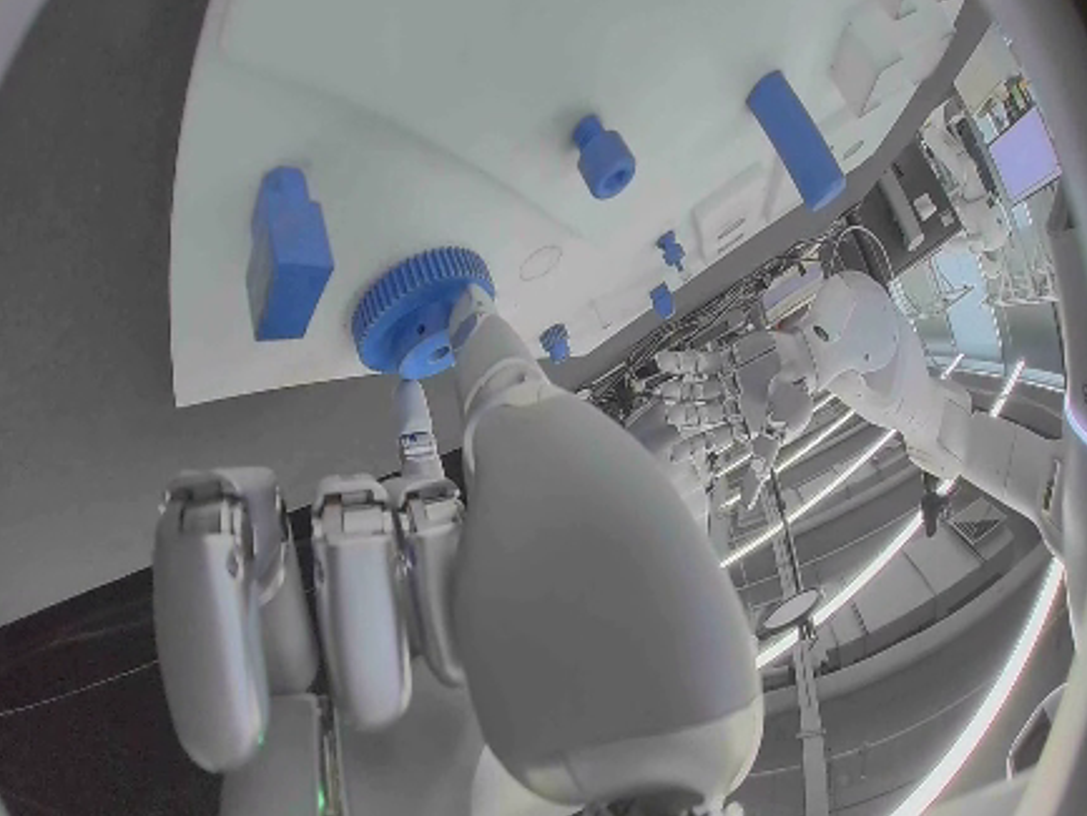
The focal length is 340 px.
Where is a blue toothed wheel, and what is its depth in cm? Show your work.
Position in the image: (417, 312)
Edges: (379, 372), (455, 247)
Apparent size = √((455 − 379)² + (372 − 247)²) = 146 px
Real size ≈ 5.0 cm
Depth = focal length × real size / apparent size = 340 × 5.0 / 146 = 11.6 cm
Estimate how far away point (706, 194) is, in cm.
15.9
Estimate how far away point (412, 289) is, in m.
0.107
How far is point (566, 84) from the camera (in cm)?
5.7
